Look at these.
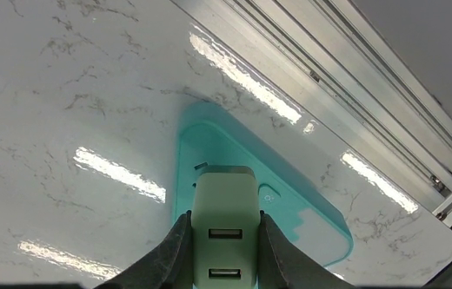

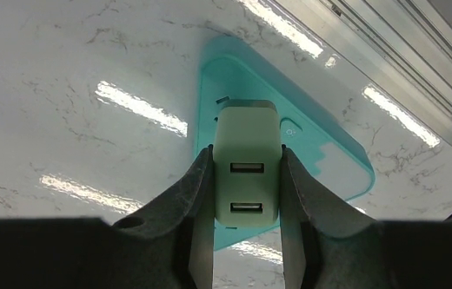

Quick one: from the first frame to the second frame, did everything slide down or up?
up

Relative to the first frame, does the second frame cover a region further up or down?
down

